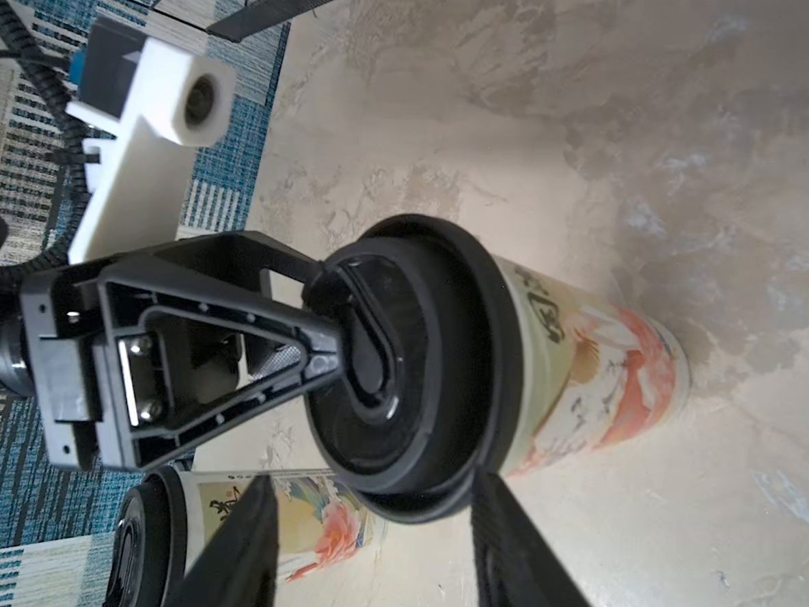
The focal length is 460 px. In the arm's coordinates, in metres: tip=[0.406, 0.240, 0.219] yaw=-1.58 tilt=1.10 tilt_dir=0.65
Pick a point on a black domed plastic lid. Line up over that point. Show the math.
Black domed plastic lid: pixel (399, 425)
Going straight down, the gripper lands at: (716, 454)
Offset right in the image ≈ -0.023 m
Offset up in the image ≈ 0.014 m
Image right, in the arm's axes = (cos(yaw), sin(yaw)) = (cos(-1.58), sin(-1.58)) = (-0.009, -1.000)
Image up, in the arm's axes = (-sin(yaw), cos(yaw)) = (1.000, -0.009)
Move = offset right · image right + offset up · image up = -0.023 · (-0.009, -1.000) + 0.014 · (1.000, -0.009) = (0.014, 0.023) m
Target = tip + move = (0.406, 0.240) + (0.014, 0.023) = (0.420, 0.263) m
Distance to move = √(0.014² + 0.023²) = 0.027 m
Already lined up (within 0.02 m)? 0.027 ≥ 0.02, so no
